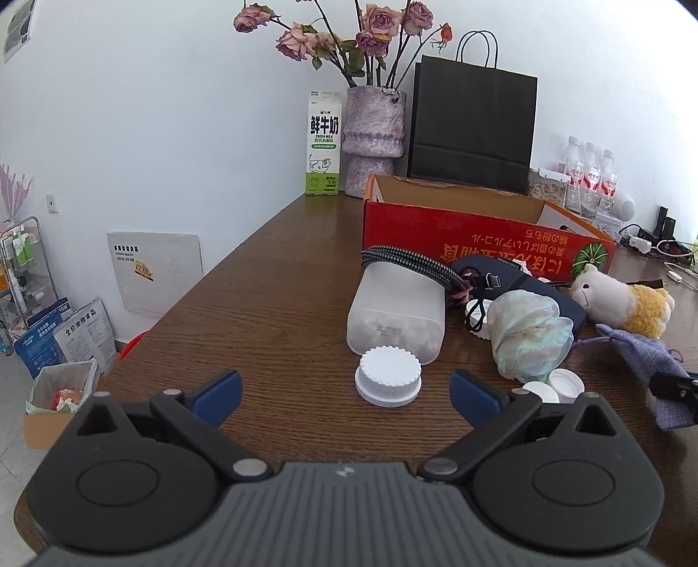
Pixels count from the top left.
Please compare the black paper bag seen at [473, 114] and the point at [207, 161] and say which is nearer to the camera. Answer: I'd say the black paper bag seen at [473, 114].
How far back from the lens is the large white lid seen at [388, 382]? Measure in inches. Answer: Approximately 6.8 in.
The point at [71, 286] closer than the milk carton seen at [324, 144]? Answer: No.
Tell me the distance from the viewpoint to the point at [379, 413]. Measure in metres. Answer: Somewhere near 0.172 m.
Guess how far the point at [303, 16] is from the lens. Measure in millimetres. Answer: Maybe 559 mm.
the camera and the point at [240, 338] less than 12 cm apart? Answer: No.
